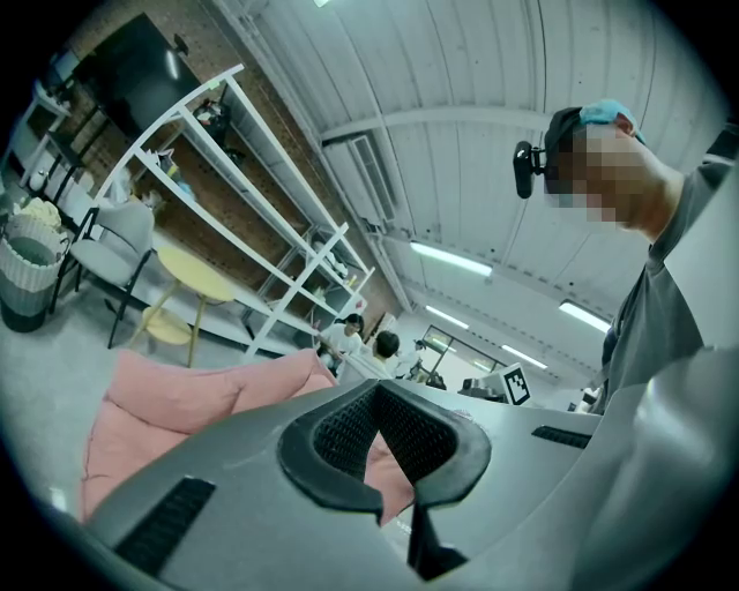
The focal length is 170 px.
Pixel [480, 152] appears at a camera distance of 4 feet.
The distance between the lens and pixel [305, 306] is 10 feet.
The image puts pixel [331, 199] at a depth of 8 feet.
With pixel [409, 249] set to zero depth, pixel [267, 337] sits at -4 feet.
